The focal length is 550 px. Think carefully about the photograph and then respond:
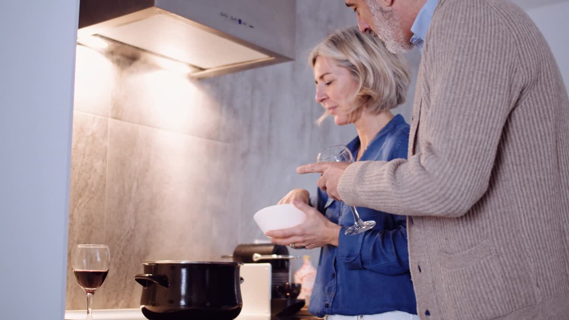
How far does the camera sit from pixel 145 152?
6.33ft

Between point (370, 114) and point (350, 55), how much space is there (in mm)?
180

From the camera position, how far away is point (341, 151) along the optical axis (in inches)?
51.9

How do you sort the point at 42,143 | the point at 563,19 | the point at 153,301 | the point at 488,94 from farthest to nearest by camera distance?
1. the point at 563,19
2. the point at 153,301
3. the point at 488,94
4. the point at 42,143

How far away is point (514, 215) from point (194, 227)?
1411mm

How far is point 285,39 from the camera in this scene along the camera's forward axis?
71.6 inches

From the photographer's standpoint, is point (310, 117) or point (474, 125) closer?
point (474, 125)

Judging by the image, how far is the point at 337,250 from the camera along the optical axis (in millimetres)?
1407

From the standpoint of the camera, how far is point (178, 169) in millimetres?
2045

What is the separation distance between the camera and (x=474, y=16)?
2.92 feet

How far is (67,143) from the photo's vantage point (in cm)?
74

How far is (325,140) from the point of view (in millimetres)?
2834

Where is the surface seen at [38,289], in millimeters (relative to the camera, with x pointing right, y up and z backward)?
(-315, -165, -700)

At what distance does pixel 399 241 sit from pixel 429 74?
1.60 ft

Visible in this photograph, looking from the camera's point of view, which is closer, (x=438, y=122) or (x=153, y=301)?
(x=438, y=122)

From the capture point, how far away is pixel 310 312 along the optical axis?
1431mm

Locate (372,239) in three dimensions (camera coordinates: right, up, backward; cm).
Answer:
(21, -20, -134)

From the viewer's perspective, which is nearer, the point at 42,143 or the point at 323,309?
the point at 42,143

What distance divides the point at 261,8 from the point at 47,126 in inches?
43.3

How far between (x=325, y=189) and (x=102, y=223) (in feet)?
2.74

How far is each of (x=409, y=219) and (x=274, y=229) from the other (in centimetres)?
47

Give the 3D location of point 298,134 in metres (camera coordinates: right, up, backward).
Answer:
(0.07, 0.12, -2.64)

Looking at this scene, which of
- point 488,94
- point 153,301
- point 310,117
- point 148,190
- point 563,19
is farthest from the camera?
point 563,19
